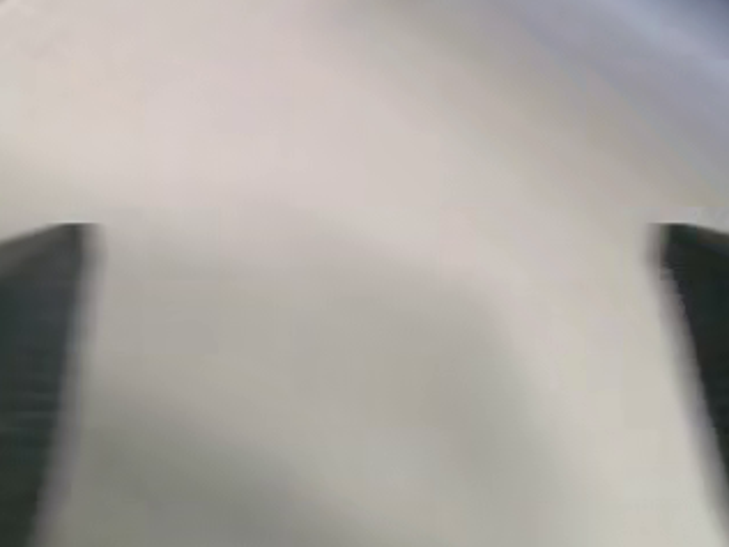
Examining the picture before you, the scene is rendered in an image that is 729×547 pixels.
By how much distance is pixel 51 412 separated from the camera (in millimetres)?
85

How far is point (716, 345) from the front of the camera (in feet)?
0.31

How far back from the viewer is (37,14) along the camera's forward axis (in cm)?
15.7

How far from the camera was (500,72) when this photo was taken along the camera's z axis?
0.571 feet

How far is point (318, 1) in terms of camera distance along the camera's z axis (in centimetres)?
17.6

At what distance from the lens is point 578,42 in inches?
6.93

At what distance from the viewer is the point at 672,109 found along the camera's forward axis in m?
0.17

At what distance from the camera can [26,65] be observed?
0.490ft

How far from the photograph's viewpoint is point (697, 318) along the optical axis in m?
0.10
